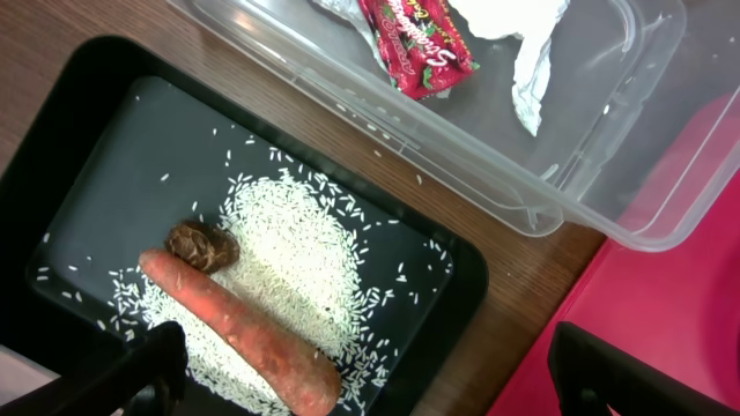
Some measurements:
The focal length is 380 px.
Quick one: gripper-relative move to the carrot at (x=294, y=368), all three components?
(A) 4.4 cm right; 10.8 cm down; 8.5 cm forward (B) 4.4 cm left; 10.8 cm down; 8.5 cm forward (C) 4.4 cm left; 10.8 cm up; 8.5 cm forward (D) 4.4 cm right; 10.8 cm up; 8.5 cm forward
B
